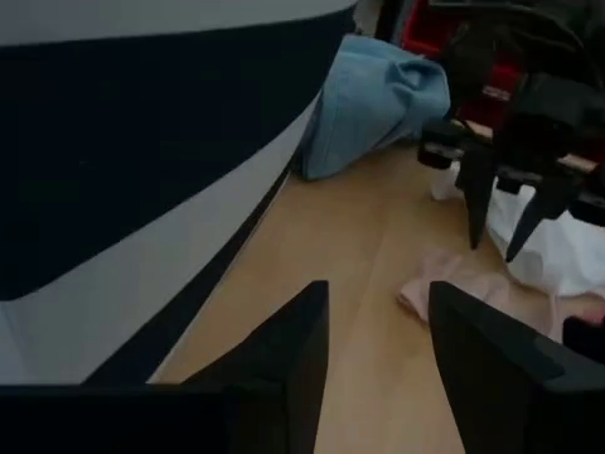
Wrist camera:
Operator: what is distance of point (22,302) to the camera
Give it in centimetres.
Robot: 12
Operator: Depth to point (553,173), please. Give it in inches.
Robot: 13
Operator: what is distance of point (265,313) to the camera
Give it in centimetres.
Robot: 33
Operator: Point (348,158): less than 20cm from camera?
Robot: No
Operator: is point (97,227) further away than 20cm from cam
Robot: No
